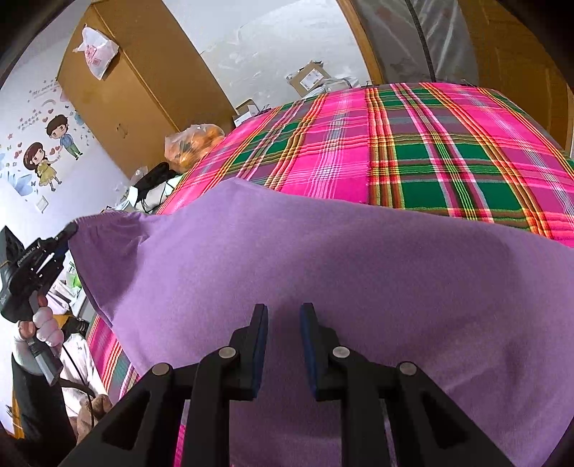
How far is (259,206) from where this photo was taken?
0.20 m

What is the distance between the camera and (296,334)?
0.12 meters

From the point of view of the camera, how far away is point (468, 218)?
0.396ft

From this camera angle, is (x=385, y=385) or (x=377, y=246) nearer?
(x=385, y=385)

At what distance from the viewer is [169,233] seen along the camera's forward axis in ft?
0.86

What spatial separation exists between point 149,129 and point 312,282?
1338 mm

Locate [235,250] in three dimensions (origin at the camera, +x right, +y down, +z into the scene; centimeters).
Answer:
(-4.2, -0.1, 18.4)

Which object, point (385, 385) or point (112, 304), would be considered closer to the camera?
point (385, 385)

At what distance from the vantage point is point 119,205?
33.25 inches

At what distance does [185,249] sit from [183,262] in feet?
0.06

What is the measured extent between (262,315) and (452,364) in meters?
0.10

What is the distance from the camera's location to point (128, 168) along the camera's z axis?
1264mm

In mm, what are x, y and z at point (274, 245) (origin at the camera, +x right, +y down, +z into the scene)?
(-8, -5, 168)

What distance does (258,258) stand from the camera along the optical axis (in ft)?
0.55

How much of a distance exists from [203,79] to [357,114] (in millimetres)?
1326

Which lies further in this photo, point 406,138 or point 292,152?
point 292,152

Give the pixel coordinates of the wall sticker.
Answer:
[54,143]

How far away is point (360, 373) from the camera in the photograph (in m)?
0.06
